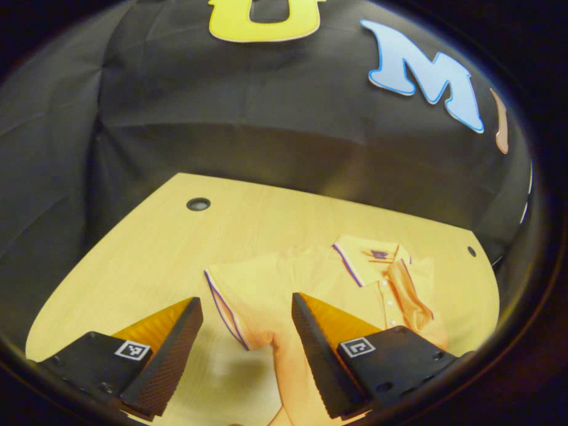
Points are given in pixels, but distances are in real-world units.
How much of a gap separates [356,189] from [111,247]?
61.8 cm

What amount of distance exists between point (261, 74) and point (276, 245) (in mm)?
441

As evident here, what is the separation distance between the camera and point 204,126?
1.483 ft

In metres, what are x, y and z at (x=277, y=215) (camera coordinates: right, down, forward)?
(-0.015, 0.007, 0.452)

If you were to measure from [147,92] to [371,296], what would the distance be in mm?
811

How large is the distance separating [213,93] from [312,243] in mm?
473

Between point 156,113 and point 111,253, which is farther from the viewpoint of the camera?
point 156,113

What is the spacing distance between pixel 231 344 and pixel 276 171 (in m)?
0.46

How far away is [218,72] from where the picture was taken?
351mm

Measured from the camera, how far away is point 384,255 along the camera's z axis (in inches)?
14.97

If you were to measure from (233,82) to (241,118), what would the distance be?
0.11m

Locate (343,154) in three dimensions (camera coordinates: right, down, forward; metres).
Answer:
(0.155, -0.166, 0.463)

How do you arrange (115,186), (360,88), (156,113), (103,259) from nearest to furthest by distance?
(103,259) < (360,88) < (156,113) < (115,186)

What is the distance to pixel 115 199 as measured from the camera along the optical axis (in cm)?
61.5

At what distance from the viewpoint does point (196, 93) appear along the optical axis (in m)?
0.39

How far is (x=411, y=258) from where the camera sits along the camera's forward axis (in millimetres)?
375

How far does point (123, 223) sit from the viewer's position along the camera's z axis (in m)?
0.34

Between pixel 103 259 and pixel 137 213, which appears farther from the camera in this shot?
pixel 137 213

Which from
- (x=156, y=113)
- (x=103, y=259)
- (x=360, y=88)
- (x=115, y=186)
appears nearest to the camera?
(x=103, y=259)

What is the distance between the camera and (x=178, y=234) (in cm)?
35.3

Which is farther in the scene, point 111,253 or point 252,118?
point 252,118

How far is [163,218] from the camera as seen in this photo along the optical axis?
0.39 metres

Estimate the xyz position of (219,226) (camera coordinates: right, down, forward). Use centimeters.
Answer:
(-13.4, 3.1, 39.3)
